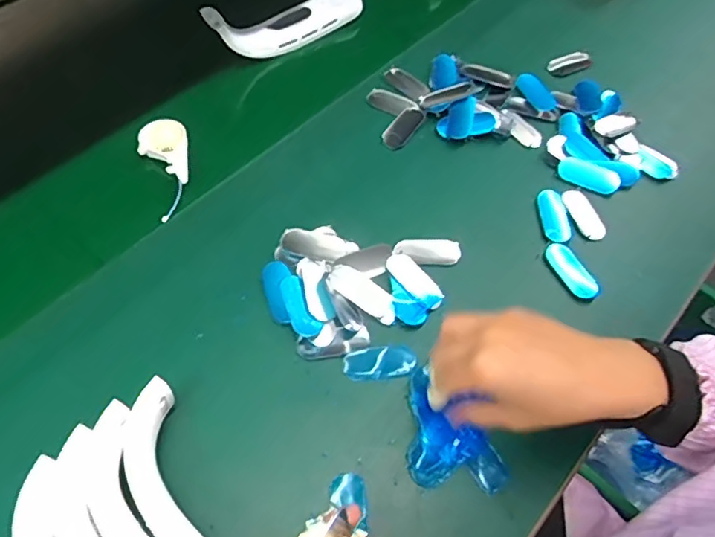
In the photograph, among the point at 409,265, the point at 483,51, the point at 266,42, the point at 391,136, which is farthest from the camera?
the point at 483,51

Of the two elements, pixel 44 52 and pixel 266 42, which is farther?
pixel 44 52

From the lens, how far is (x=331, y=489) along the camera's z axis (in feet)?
1.310

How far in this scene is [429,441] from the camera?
0.415 m

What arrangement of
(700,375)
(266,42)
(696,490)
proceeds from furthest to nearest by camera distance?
(266,42)
(700,375)
(696,490)

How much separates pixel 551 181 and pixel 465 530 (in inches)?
12.94

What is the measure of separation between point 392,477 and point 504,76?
42.8 cm

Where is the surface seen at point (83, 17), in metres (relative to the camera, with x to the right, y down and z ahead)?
(-1.015, -0.930, 2.094)

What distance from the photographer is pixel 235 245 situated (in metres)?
0.498

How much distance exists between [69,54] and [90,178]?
192.2cm

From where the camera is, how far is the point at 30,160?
2066mm

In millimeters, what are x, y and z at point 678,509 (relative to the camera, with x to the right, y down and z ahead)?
(180, 135, 316)

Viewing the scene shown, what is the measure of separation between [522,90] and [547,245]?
0.196 metres

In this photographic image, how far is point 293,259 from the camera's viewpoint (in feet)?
1.617

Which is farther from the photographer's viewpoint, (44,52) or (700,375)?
(44,52)

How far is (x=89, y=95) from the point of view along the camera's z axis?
7.393 feet

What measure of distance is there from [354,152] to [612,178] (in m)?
0.251

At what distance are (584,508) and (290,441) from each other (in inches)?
10.68

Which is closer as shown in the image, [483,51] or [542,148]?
[542,148]

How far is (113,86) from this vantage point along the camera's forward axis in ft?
7.505

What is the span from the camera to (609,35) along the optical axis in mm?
658

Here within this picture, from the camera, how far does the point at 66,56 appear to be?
2167 millimetres

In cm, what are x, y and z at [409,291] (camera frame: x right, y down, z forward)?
(4.4, 1.9, 47.4)
